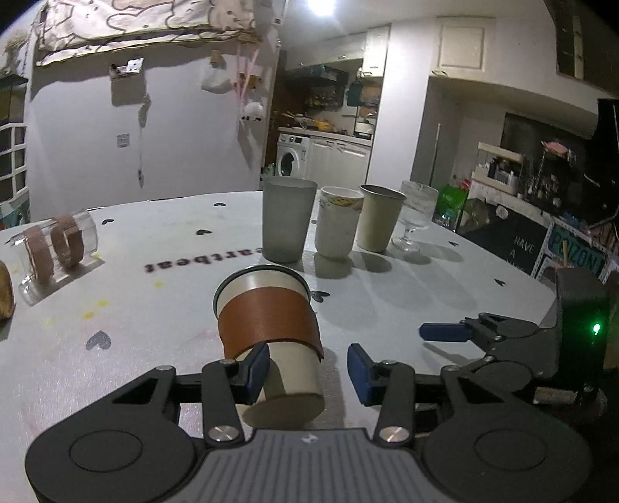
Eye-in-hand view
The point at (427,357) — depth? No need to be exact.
0.3 m
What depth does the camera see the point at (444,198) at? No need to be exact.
1.9 m
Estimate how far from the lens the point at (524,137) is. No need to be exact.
1.4 m
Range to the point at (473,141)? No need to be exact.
1.8 m
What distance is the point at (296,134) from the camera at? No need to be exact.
2.8 m
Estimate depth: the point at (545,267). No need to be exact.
1.2 m
